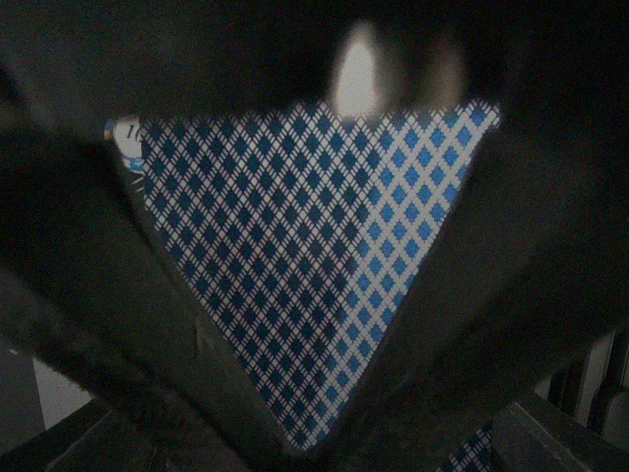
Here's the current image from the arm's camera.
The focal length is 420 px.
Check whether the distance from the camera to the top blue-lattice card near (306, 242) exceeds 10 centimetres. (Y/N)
N
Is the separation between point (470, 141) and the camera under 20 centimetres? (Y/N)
Y
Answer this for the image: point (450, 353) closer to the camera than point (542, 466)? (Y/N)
Y
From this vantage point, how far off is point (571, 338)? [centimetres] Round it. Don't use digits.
Three centimetres
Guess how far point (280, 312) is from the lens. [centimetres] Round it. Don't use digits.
Seven centimetres
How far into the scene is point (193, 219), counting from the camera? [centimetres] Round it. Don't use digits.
Seven centimetres
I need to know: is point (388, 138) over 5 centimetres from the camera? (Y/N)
Y
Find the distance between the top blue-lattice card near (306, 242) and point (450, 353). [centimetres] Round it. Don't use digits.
Four centimetres
